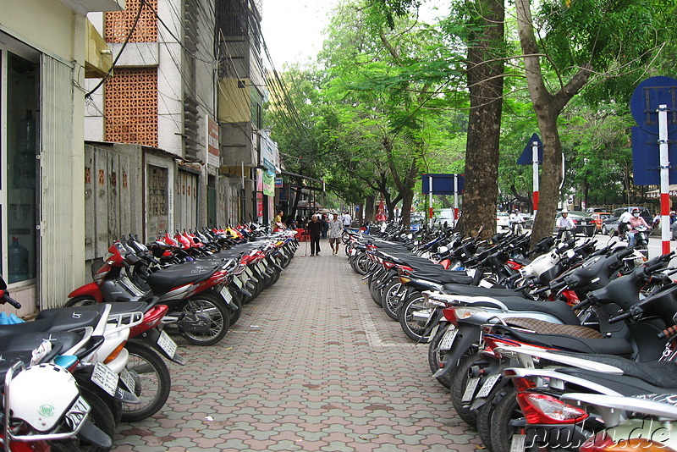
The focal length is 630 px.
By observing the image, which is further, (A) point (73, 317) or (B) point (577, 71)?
(B) point (577, 71)

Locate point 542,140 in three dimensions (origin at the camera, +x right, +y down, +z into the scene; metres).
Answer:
(3.36, -1.41, 10.39)

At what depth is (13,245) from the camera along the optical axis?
23.9 feet

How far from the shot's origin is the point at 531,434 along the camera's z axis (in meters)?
3.07

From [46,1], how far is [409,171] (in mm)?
21482

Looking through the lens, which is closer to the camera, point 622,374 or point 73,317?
point 622,374

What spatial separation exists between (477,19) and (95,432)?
1042 centimetres

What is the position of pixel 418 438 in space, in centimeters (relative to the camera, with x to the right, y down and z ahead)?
(55, 145, 434)

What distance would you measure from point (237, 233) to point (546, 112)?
719 cm

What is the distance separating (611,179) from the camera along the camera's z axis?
130ft

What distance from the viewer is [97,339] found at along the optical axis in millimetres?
3596

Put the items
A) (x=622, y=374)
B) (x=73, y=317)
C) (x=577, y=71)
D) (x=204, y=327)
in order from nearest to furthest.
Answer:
(x=622, y=374) → (x=73, y=317) → (x=204, y=327) → (x=577, y=71)

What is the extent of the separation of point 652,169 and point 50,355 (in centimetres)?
626

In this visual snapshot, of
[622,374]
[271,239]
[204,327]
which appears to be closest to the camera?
[622,374]

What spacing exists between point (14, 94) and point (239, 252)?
3.98m

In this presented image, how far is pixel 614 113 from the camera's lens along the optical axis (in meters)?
27.7

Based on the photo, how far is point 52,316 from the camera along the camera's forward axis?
4.09 metres

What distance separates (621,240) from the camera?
27.8 feet

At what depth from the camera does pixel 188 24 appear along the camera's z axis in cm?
1535

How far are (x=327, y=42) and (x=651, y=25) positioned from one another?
88.7 feet

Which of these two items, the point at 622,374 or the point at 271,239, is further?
the point at 271,239

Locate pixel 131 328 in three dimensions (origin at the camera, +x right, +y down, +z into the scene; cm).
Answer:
(-142, 71, 434)

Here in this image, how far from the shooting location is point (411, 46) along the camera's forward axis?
1978 centimetres
